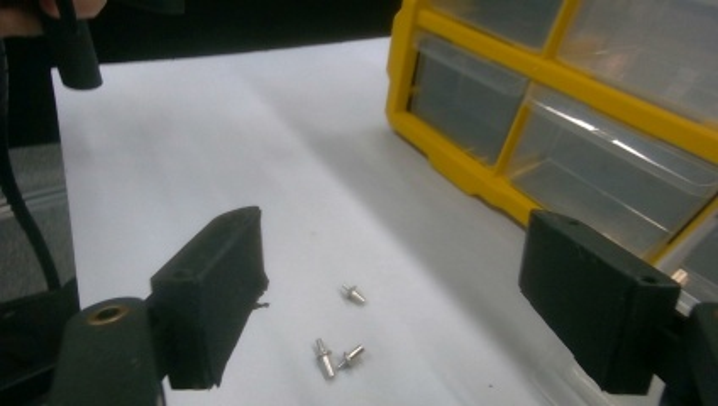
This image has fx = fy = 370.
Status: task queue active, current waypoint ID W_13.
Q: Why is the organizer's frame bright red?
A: The organizer's frame is yellow, not red.
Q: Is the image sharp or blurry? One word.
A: Blurry
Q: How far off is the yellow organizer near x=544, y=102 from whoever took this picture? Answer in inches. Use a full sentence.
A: The yellow organizer near x=544, y=102 appears at a camera distance of 9.5 in.
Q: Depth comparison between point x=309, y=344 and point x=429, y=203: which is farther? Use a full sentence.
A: Of point x=309, y=344 and point x=429, y=203, the one farther from the camera is point x=429, y=203.
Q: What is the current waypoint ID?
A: W_13
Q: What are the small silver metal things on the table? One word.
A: Screws
